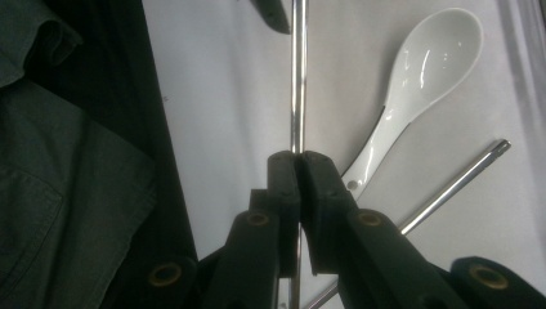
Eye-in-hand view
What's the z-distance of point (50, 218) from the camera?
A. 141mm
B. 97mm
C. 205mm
C
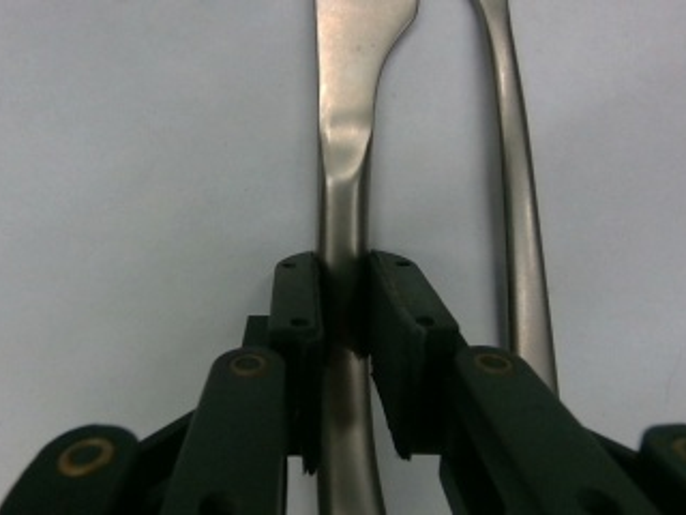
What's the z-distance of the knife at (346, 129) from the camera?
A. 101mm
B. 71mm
A
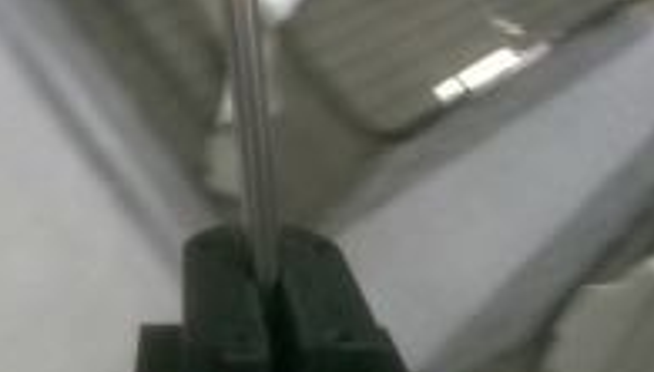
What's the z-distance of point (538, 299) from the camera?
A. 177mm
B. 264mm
B
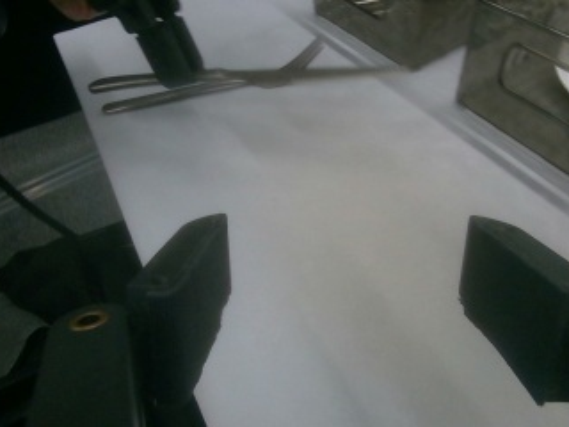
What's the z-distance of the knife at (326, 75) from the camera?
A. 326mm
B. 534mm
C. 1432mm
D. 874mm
A
